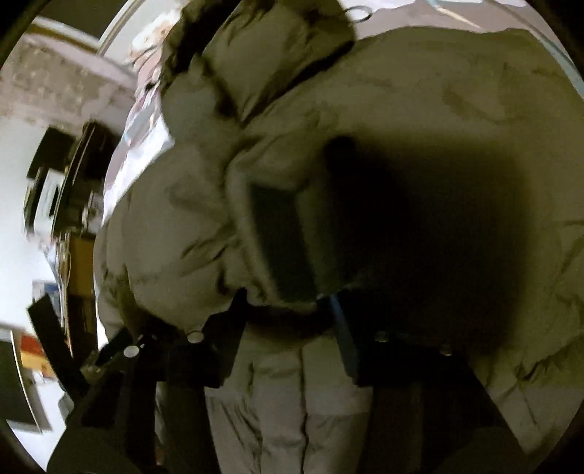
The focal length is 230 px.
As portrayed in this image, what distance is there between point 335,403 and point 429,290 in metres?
0.092

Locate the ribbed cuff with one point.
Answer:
(281,241)

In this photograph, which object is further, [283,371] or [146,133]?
[146,133]

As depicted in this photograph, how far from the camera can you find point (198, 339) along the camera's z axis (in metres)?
0.074

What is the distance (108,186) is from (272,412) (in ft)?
2.647

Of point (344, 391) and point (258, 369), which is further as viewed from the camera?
point (258, 369)

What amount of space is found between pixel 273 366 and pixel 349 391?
0.060 metres

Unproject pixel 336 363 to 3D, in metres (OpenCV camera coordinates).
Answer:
(0.031, 0.080, 0.125)

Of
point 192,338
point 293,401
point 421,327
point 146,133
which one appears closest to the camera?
point 192,338

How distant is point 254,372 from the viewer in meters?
0.154

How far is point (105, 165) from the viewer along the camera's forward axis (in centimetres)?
138.5

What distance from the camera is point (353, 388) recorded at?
11.4 cm

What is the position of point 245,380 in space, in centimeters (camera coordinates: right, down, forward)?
(-3.6, 11.8, 15.6)

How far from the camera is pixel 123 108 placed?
3.519 ft

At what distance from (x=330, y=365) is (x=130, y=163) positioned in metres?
0.599

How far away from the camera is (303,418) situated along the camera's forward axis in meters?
0.122

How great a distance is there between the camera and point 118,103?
102.2cm

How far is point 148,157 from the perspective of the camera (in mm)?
376
